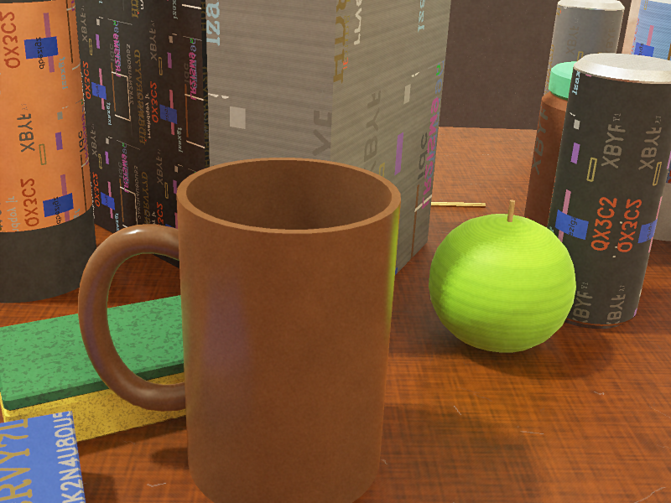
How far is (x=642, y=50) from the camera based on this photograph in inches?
19.78

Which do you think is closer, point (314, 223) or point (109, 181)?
point (314, 223)

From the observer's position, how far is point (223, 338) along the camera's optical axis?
248mm

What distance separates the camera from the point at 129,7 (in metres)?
0.42

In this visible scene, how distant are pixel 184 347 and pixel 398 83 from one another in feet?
0.62

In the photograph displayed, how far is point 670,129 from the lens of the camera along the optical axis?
0.37 meters

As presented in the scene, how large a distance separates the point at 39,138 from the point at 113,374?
15.4 centimetres

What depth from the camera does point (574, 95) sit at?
14.88 inches

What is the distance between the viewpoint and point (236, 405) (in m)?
0.26

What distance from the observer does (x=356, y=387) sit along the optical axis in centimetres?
26.1

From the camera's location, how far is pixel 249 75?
34.0 cm

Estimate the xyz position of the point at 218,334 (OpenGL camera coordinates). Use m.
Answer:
(-0.037, -0.026, -0.249)

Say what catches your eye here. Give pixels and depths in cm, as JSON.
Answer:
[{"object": "mug", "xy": [269, 325], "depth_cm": 24.1}, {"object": "can", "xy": [611, 180], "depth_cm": 37.3}]

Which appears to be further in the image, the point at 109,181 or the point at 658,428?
the point at 109,181

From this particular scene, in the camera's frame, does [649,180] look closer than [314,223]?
No

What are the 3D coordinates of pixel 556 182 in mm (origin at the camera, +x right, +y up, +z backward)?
(113, 35, -400)

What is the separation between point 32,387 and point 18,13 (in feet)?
0.57

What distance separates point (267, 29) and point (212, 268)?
132mm
